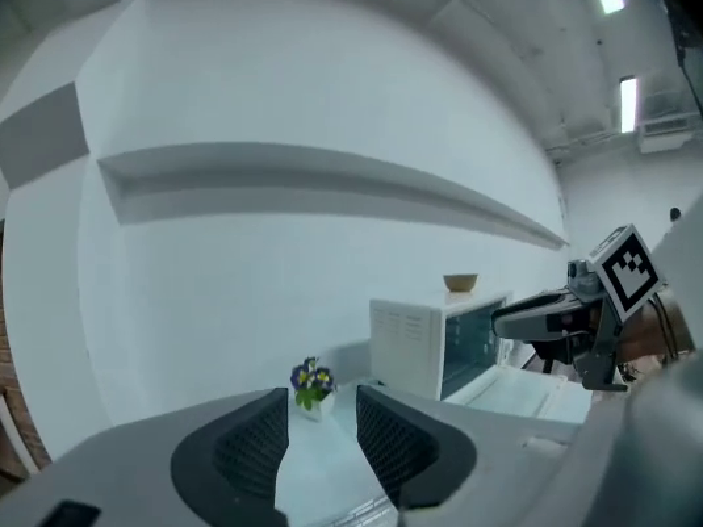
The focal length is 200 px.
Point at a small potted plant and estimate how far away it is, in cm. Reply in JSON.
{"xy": [313, 381], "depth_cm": 41.9}
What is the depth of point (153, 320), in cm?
49.4
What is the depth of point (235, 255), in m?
0.583
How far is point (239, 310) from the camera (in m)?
0.590
